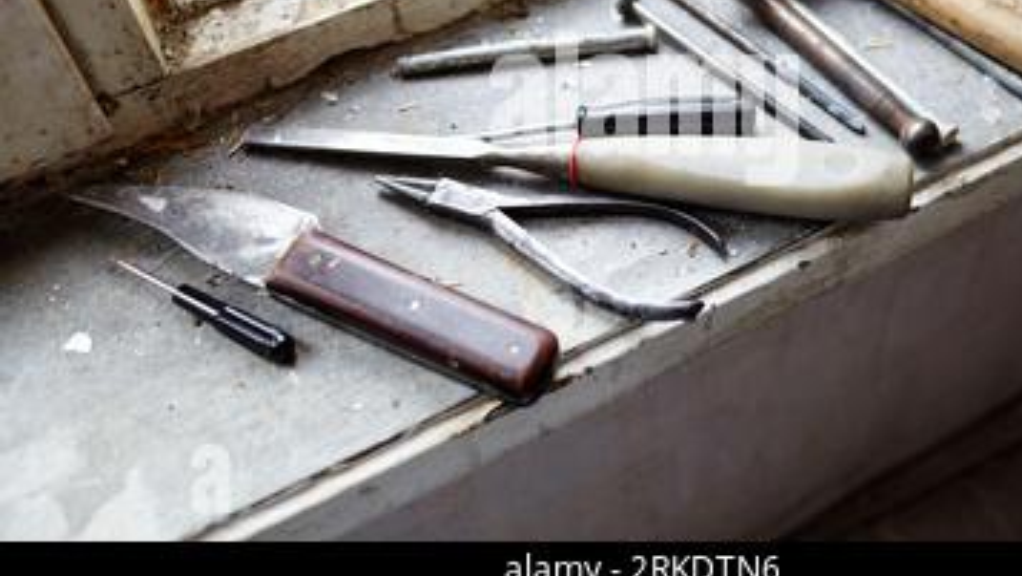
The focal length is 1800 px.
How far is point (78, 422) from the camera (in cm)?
72.9
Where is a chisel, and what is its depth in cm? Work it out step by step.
Pixel: (662, 167)
Edges: (244, 138), (908, 184)
Span in pixels = √((908 − 244)² + (184 − 138)²) = 666 px
Actual span ≈ 28.3 cm
Distance from the camera = focal length × actual span ÷ span in pixels = 1800 × 28.3 ÷ 666 = 76.5 cm
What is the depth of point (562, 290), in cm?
76.2
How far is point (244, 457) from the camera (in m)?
0.722
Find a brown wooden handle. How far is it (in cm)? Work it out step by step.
Pixel: (416, 316)
Edges: (281, 259), (551, 373)
Span in pixels = √((551 − 281)² + (373 − 259)²) = 293 px
Actual span ≈ 12.0 cm
Distance from the camera = focal length × actual span ÷ span in pixels = 1800 × 12.0 ÷ 293 = 73.7 cm
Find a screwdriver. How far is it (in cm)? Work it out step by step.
Pixel: (224, 319)
Edges: (113, 262), (293, 356)
Span in pixels = √((293 − 113)² + (356 − 262)²) = 203 px
Actual span ≈ 8.4 cm
Distance from the camera = focal length × actual span ÷ span in pixels = 1800 × 8.4 ÷ 203 = 74.5 cm
